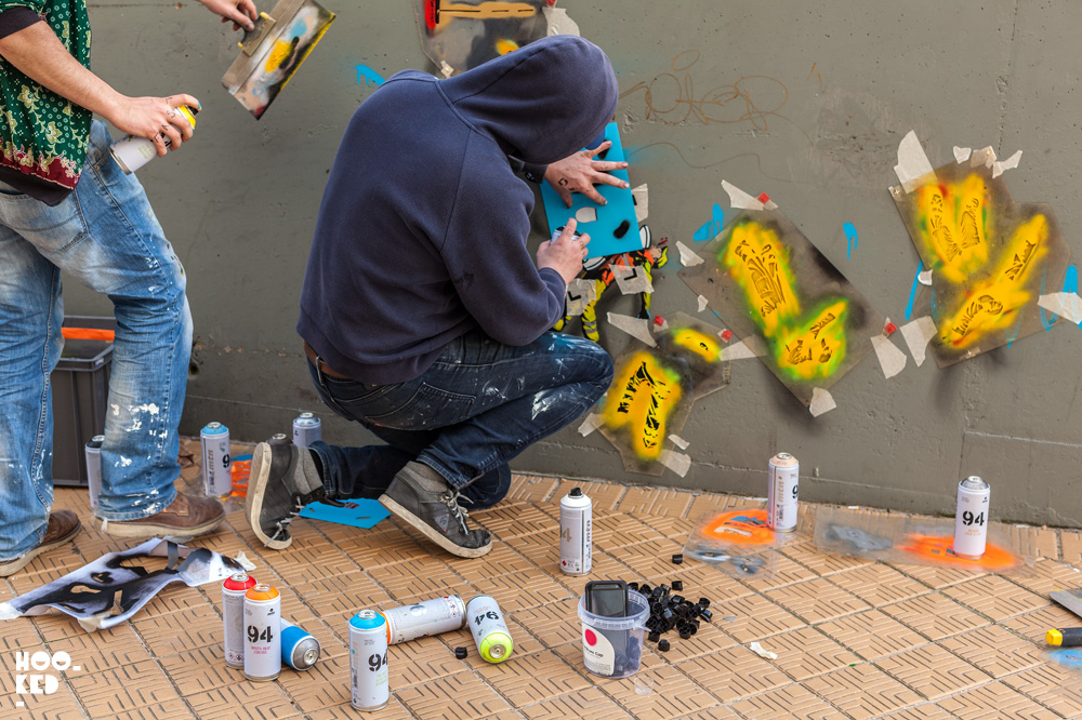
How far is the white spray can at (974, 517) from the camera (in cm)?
335.2
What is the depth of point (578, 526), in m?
3.203
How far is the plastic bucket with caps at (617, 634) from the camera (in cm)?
266.2
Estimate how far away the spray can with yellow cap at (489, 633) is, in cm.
275.2
